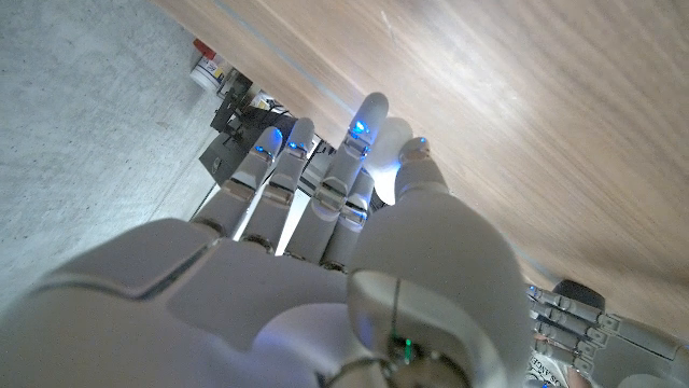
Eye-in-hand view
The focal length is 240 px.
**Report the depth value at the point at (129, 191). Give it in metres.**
approx. 1.12 m

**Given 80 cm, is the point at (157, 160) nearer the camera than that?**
no

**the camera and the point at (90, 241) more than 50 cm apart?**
yes

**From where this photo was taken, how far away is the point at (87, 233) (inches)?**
approx. 40 in

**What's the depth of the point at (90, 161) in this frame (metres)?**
approx. 0.81 m

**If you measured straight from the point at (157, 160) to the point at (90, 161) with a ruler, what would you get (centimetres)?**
approx. 37 cm

